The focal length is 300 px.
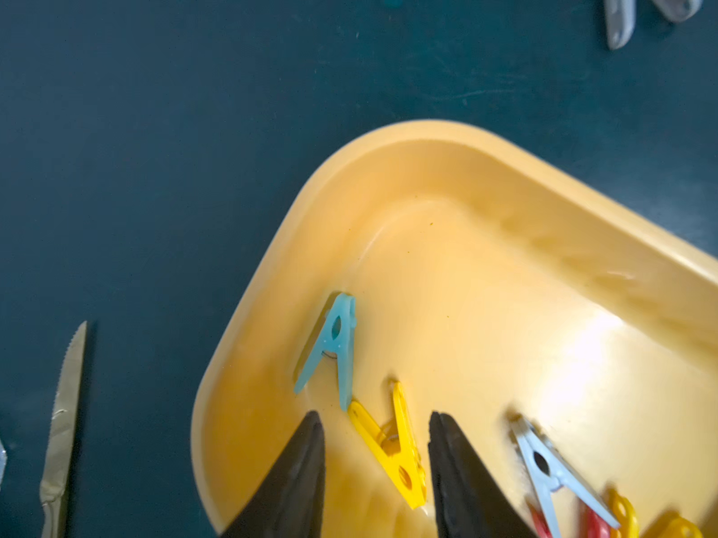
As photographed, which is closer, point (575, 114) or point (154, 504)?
point (575, 114)

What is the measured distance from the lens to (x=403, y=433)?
6.00 inches

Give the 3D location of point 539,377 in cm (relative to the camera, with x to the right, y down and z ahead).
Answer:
(8.8, 4.9, 14.0)

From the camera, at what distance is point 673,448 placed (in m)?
0.127

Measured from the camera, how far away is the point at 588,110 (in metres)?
0.132

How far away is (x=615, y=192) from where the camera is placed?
0.131 m

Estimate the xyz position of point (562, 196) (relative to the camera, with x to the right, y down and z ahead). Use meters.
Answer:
(0.057, -0.019, 0.080)

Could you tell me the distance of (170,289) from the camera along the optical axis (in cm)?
19.4

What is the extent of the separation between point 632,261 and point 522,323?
58 millimetres

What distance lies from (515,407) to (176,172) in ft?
0.739

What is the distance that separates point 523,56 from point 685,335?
136mm

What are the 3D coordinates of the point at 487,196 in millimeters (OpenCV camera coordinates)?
(50, -27, 113)

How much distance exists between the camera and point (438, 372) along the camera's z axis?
152 mm

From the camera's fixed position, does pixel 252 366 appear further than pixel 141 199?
No

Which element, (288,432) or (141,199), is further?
(141,199)

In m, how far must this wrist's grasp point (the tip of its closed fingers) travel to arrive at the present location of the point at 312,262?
0.065

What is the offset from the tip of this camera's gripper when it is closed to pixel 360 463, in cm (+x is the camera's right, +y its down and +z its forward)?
(-0.6, 4.9, 6.8)

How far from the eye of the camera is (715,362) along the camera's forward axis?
0.117 m

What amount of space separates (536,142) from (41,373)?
0.335 metres

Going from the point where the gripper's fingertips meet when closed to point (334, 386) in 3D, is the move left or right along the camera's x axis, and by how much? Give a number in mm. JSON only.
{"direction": "left", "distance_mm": 20}

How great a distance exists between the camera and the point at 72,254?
0.211 meters

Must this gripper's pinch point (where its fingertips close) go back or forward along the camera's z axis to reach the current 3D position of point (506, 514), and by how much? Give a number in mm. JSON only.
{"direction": "back", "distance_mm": 39}

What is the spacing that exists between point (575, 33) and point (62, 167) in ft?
1.004

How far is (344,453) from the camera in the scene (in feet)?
0.539

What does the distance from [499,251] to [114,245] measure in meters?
0.230
